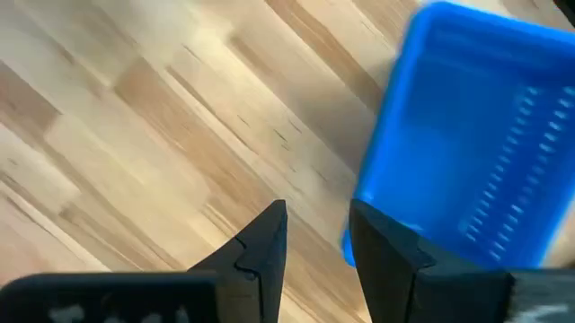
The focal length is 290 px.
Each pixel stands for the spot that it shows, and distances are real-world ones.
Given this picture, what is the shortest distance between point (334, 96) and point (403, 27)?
2.87 inches

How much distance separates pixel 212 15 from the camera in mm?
226

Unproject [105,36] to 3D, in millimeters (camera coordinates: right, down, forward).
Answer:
(-149, -102, 232)

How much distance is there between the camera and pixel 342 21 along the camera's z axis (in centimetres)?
22.3

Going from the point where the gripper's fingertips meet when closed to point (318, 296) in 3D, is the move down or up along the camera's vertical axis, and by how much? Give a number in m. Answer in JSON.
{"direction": "down", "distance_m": 0.107}

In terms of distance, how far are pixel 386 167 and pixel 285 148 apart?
85 mm

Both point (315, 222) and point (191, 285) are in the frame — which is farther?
point (315, 222)

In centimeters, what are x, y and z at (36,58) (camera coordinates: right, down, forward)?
(-21.0, -8.5, 23.7)

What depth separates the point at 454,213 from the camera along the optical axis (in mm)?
245

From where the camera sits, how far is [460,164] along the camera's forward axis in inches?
9.25

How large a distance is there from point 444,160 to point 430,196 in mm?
32

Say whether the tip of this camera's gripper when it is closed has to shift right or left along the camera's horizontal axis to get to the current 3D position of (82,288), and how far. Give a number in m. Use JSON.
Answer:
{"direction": "left", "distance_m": 0.035}

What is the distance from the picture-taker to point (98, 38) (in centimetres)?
23.2

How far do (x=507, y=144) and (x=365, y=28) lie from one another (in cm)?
14.5

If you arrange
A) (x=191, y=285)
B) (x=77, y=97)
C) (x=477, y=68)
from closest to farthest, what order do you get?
(x=191, y=285) → (x=477, y=68) → (x=77, y=97)

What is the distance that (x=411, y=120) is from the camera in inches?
9.06

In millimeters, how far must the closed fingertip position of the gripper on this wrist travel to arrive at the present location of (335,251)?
168

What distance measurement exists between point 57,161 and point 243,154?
0.167 m

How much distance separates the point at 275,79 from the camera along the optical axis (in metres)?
0.234

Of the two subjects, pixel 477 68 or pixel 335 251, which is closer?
pixel 477 68

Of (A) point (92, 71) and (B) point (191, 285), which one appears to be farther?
(A) point (92, 71)

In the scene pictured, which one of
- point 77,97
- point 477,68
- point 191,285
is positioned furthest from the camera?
point 77,97

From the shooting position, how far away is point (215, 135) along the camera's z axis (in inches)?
9.66

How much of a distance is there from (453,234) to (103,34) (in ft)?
1.096

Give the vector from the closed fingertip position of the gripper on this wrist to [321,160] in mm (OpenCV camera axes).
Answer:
(15, -21, 137)

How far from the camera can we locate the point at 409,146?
23.5 cm

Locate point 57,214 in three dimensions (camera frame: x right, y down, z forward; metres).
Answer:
(-0.216, 0.048, 0.266)
